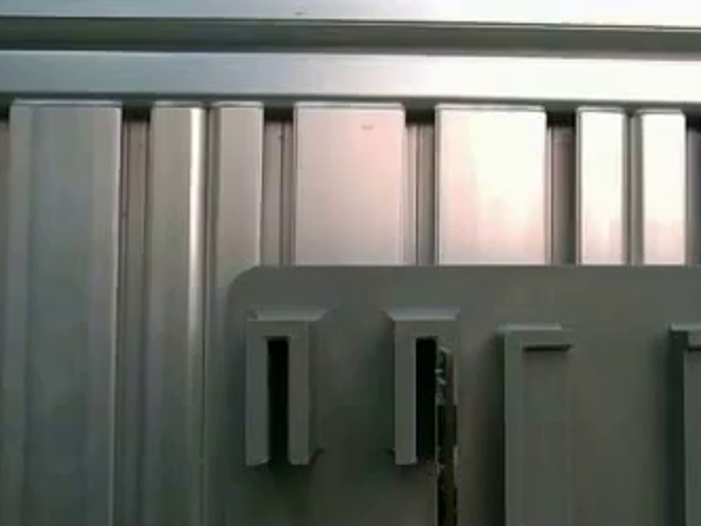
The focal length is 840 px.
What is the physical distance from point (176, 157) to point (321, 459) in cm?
9.1

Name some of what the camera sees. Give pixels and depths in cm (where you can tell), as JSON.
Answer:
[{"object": "ram", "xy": [446, 480]}, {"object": "holder blocks", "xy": [414, 393], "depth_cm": 20.7}]

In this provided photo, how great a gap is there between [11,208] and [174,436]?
0.252ft

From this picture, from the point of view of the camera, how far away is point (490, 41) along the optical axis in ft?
0.78

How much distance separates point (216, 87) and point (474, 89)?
0.07m

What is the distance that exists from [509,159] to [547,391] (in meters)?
0.07

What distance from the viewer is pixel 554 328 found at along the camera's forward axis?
21.2 centimetres

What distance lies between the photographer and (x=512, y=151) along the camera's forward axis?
232 mm

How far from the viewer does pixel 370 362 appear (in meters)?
0.22

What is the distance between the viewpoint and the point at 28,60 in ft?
0.78

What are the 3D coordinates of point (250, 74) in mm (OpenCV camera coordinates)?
(-27, -52, 235)

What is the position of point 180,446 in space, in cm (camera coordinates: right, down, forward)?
(-4.6, 5.0, 22.7)

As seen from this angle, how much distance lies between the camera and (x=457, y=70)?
233 mm

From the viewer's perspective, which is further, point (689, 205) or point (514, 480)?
point (689, 205)

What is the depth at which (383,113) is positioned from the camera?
0.23 meters

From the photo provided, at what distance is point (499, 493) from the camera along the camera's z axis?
0.718 feet

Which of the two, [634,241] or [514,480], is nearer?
[514,480]
